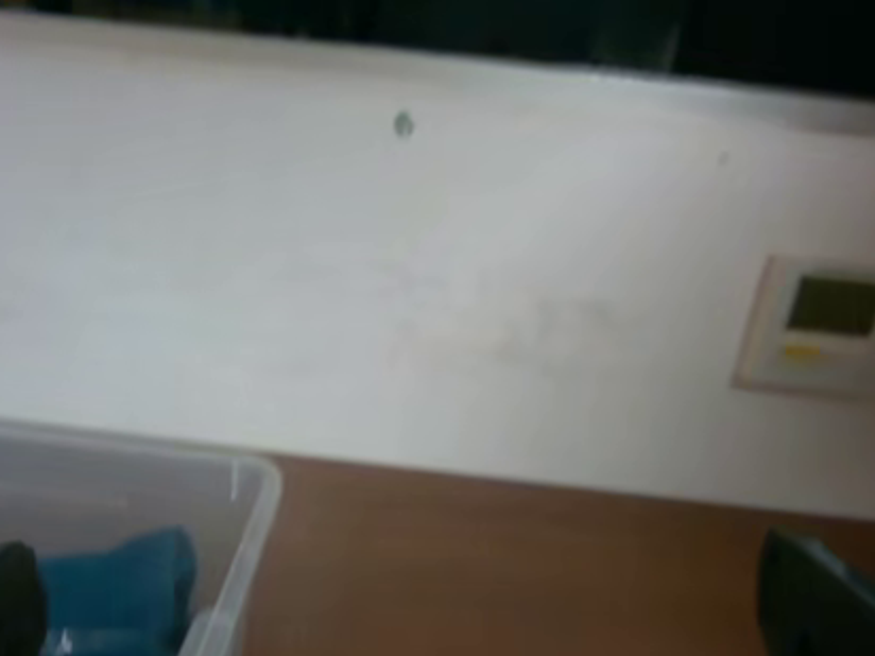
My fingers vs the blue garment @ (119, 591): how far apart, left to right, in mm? It's 138 millimeters left.
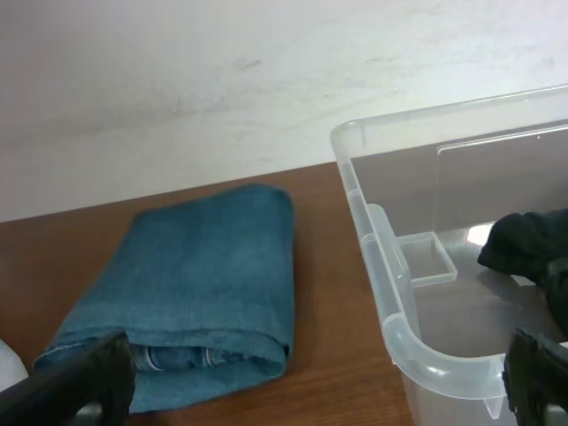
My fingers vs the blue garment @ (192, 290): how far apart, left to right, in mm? It's 108 millimeters left.
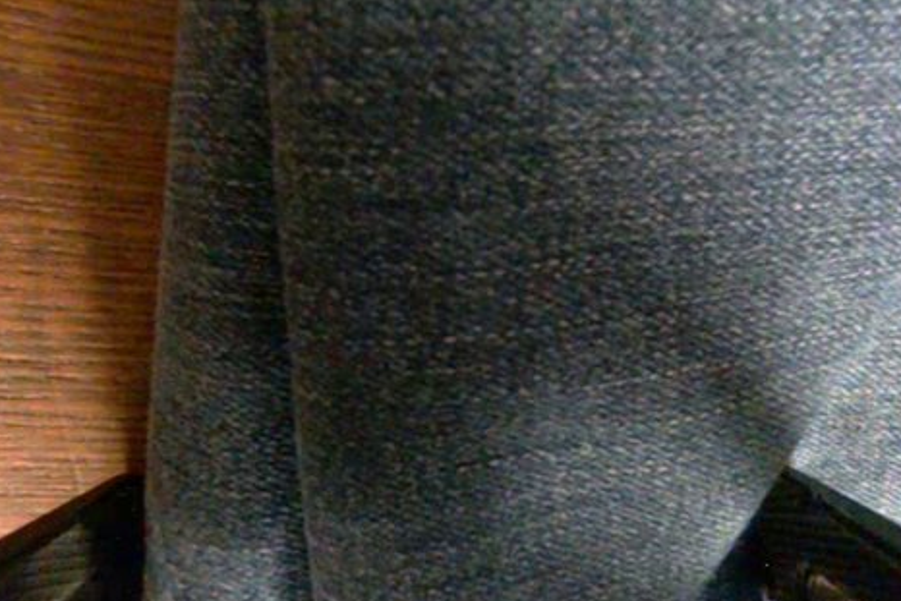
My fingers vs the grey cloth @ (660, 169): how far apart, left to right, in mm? It's 25 millimeters right.
